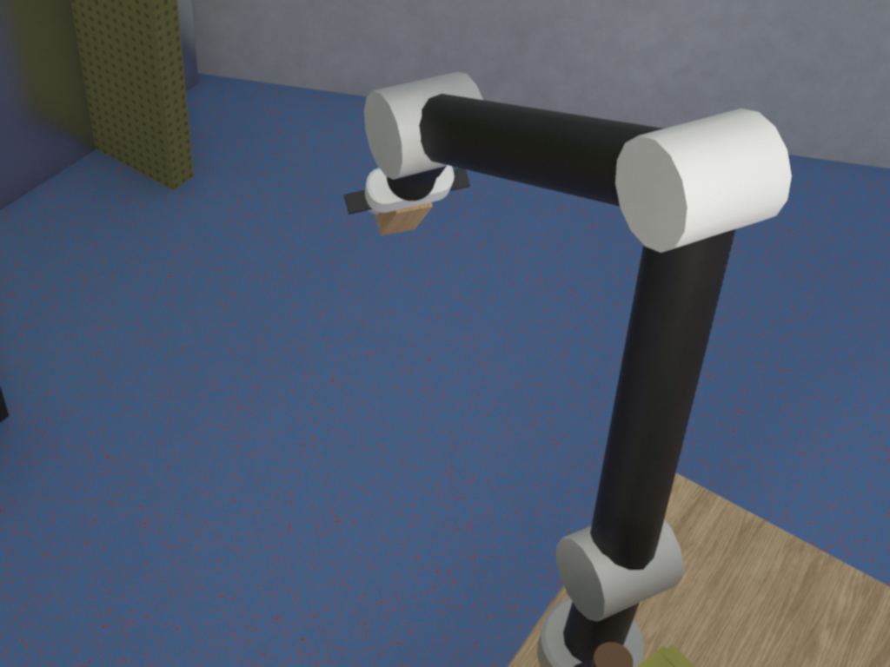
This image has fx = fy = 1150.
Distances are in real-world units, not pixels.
Pixel [591, 634] and pixel [799, 629] sit about 25.3 cm from each other.
The camera is separated from pixel [799, 629] by 114.7 cm.
Measured from the camera, pixel [755, 470] is 247.8 cm away.
In the comparison between pixel [605, 654] and pixel [591, 634], the closer to the camera is pixel [605, 654].
The camera sees pixel [121, 100] at a depth of 286.5 cm.
